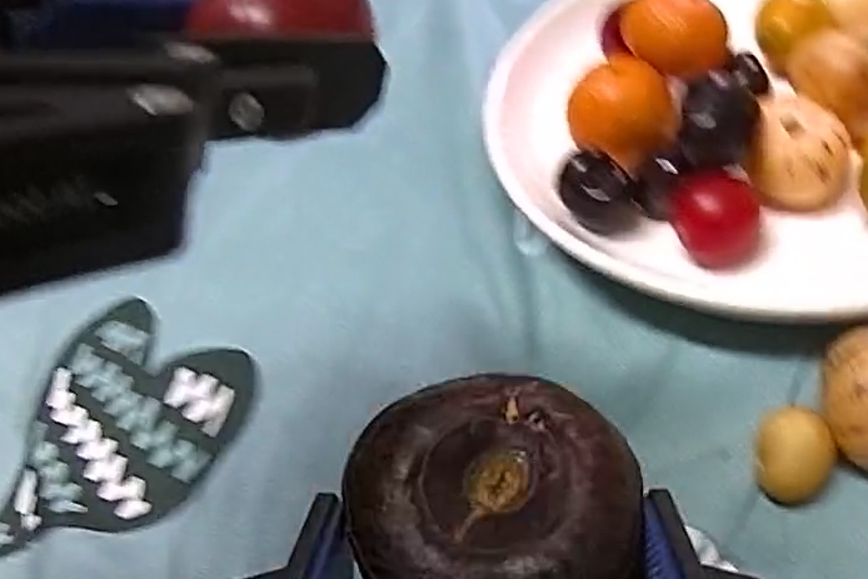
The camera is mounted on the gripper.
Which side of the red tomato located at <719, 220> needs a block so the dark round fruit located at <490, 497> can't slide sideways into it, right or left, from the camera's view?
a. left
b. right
a

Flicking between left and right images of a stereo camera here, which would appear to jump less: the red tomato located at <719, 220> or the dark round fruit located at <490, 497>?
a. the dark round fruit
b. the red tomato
b

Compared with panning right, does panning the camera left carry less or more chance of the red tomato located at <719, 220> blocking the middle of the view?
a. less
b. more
a

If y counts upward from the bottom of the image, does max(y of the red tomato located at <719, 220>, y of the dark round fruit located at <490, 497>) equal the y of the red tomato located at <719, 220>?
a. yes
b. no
a

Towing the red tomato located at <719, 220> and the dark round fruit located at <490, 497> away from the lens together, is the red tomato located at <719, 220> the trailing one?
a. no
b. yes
a

